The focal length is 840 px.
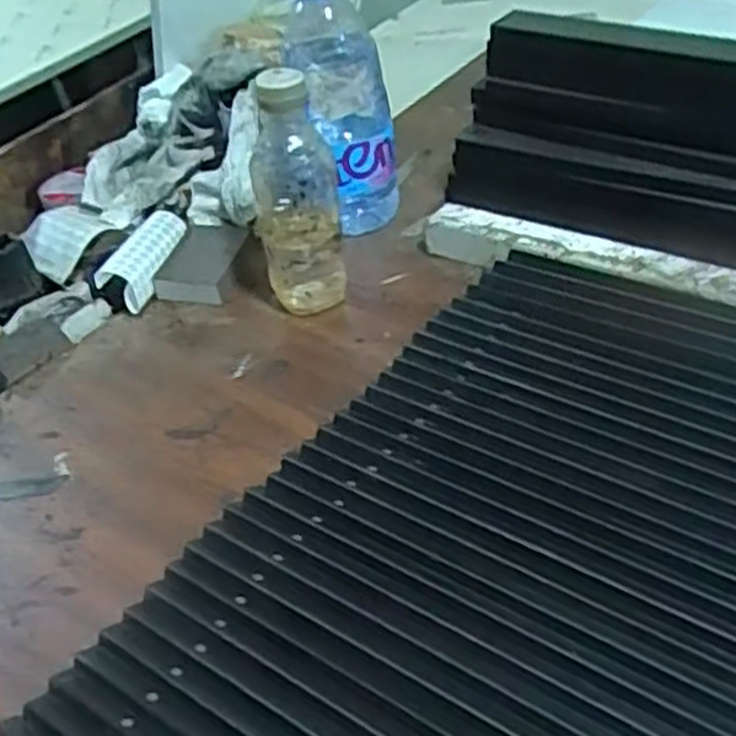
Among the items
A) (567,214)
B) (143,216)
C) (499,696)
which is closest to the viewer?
(499,696)

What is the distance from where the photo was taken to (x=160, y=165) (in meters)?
0.929

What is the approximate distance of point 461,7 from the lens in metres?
1.269

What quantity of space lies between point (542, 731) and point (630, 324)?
33.1 cm

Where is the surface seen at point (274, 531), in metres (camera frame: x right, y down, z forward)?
(-0.060, 0.105, 0.540)

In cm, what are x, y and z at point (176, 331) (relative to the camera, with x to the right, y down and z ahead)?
(-17.8, -3.4, 78.8)

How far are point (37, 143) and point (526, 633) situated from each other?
32.26 inches

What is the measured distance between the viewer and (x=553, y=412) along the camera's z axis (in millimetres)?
590

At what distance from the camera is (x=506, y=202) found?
78.6 centimetres

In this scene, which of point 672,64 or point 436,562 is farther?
point 672,64

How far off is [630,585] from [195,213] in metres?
0.596

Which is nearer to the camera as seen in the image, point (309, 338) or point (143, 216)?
point (309, 338)

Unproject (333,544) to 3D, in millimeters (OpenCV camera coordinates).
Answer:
(-22, 112, 531)

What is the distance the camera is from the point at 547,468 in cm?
55.3

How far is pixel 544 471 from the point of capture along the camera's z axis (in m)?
0.552

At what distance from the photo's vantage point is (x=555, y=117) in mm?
713

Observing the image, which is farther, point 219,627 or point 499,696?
point 219,627

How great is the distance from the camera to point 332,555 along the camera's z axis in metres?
0.526

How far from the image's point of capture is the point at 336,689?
45.7 cm

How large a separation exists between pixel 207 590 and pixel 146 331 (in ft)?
1.137

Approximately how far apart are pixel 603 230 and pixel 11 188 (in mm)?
657

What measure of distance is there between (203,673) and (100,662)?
0.062m

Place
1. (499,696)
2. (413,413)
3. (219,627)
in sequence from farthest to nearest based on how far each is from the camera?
(413,413), (219,627), (499,696)
